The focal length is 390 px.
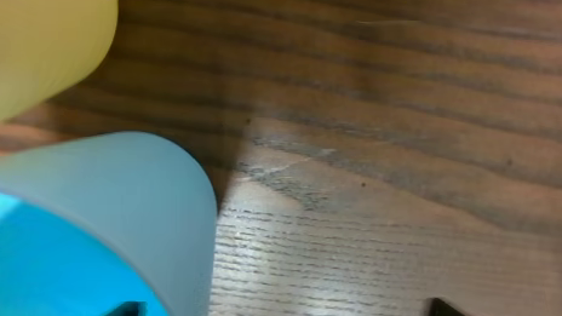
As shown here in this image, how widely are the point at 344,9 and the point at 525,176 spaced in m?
0.091

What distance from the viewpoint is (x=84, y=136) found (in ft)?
0.473

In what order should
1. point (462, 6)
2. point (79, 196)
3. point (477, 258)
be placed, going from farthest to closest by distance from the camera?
1. point (477, 258)
2. point (462, 6)
3. point (79, 196)

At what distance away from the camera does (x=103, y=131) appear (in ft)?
0.471

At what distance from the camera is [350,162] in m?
0.147

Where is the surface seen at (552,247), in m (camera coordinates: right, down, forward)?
(0.108, 0.036, 0.155)

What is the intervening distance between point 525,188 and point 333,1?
99 millimetres

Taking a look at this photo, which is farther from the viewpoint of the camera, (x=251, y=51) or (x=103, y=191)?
(x=251, y=51)

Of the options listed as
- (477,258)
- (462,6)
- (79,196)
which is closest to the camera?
(79,196)

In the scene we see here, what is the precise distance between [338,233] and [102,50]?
4.19 inches

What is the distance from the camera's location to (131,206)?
0.245 ft

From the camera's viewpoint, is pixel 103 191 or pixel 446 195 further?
pixel 446 195

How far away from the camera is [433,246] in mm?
156

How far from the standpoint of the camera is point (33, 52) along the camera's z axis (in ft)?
0.258

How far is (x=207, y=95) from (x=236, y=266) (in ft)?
0.228

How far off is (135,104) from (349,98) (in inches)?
3.01

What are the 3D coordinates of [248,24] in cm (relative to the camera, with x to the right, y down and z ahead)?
(-1.1, -4.5, 13.5)

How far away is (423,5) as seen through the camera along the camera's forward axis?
5.24 inches

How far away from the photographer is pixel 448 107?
0.464ft

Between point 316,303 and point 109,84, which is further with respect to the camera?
point 316,303

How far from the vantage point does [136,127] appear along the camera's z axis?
0.143 meters

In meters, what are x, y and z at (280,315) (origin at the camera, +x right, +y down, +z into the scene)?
(0.000, 0.067, 0.164)

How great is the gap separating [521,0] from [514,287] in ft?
0.362
